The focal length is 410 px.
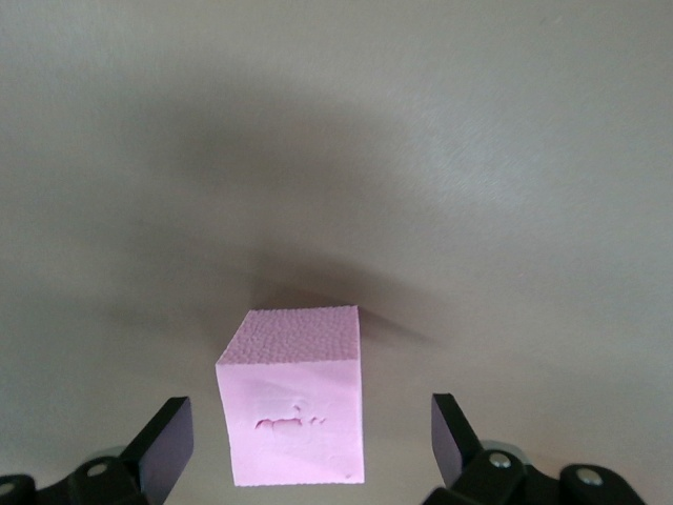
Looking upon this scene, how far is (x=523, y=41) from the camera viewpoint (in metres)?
0.183

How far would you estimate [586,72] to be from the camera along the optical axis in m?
0.185

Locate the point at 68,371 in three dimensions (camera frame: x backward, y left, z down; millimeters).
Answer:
(-234, 157, 68)

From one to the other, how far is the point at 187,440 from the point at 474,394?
15.6 cm

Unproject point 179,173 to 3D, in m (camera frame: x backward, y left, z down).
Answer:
(-0.203, 0.080, -0.041)

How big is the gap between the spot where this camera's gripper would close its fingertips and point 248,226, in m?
0.093

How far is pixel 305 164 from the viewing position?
0.200m

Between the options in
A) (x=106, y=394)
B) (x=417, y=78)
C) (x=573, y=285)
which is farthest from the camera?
(x=106, y=394)

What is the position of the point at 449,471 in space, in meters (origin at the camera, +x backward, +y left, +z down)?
(-0.125, -0.034, 0.067)

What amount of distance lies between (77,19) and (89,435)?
22.8 cm

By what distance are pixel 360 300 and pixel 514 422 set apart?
117mm

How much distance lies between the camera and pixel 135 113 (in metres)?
0.196

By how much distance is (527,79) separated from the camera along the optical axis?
0.187m

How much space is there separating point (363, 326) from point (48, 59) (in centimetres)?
20.3

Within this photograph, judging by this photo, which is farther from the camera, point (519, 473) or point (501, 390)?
point (501, 390)

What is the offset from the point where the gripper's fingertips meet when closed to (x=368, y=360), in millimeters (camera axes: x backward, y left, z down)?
(-62, -27, -1)

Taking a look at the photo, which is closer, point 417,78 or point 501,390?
point 417,78

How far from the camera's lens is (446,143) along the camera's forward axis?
195 millimetres

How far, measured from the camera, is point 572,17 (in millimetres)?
180

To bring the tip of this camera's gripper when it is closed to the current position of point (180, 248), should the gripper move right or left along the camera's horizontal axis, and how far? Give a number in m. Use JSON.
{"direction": "left", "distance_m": 0.072}

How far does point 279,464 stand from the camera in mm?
164

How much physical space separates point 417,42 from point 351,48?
3.0 centimetres

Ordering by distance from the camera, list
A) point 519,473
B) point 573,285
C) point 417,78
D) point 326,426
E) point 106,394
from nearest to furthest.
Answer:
point 519,473, point 326,426, point 417,78, point 573,285, point 106,394

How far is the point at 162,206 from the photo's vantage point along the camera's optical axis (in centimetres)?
20.7

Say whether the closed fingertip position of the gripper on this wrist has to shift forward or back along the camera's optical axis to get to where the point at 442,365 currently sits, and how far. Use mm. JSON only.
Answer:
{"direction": "forward", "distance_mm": 61}

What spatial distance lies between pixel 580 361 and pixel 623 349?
2.3 centimetres

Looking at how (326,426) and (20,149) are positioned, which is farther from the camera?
(20,149)
